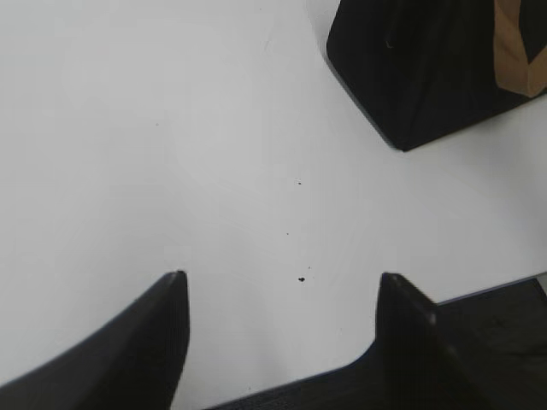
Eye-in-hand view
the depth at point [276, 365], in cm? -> 30.6 cm
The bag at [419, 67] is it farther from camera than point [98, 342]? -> Yes
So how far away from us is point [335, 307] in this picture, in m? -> 0.328 m
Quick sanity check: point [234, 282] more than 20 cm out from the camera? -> Yes
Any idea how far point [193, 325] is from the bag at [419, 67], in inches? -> 10.6 in
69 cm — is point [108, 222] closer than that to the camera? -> Yes
